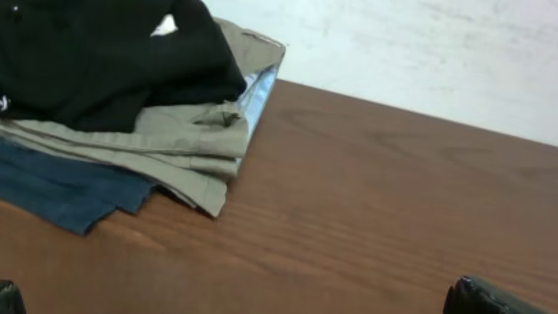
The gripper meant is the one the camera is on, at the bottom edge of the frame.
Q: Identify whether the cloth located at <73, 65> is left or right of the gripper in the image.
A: left
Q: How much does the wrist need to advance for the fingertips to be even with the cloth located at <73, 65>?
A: 25.1 cm
